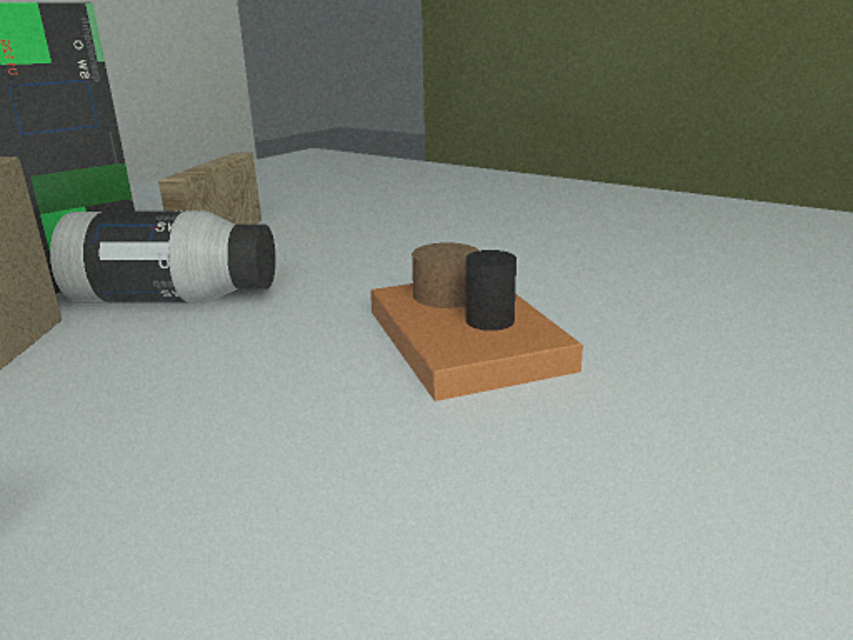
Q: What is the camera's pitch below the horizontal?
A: 24 degrees
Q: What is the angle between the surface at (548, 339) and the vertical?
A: 90 degrees
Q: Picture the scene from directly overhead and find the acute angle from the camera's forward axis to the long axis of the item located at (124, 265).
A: 86 degrees
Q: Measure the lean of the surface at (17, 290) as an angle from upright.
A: 0 degrees
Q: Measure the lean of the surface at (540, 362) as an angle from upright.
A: 1 degree
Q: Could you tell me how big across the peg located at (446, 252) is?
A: 3 cm
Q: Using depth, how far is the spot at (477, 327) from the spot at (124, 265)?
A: 16 cm
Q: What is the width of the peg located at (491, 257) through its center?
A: 2 cm
